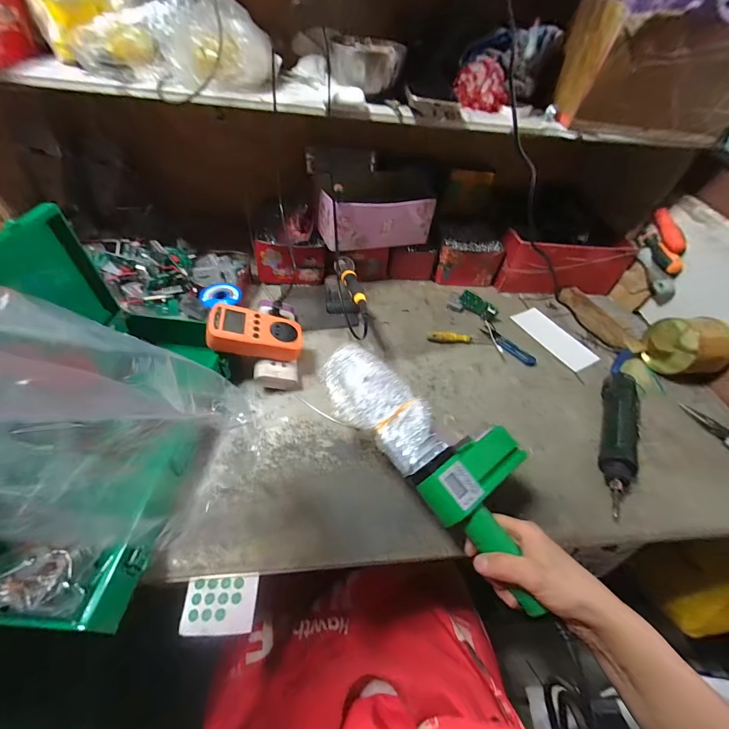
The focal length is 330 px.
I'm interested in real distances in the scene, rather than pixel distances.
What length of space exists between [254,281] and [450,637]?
0.676 m

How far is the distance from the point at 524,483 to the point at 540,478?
2.7 centimetres

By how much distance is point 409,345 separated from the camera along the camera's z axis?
0.587 meters

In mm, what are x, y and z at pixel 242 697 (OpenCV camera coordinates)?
(-149, 405, 402)

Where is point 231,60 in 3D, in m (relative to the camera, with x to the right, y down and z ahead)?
(-0.172, -0.391, 0.426)

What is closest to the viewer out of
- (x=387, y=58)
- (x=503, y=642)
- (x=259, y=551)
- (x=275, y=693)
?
(x=259, y=551)

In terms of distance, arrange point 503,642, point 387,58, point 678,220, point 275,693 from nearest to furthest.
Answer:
1. point 275,693
2. point 387,58
3. point 678,220
4. point 503,642

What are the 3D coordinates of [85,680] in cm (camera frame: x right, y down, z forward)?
(-66.9, 75.7, 79.4)

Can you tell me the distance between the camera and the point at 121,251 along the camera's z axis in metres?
0.608

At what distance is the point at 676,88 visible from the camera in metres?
0.479

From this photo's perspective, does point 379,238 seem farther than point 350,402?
Yes

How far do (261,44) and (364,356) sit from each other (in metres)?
0.439

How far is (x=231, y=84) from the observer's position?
0.443m

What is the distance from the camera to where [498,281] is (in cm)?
70.1

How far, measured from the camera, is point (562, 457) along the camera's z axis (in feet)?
1.540

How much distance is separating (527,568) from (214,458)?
366mm

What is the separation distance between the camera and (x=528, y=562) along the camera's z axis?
0.295 m

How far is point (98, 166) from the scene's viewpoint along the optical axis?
0.621 meters

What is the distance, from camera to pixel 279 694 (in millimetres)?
398

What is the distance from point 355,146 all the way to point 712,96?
56.0cm

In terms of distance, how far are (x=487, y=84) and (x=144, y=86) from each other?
478 mm

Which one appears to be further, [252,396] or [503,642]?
[503,642]

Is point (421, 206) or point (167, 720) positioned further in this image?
point (167, 720)
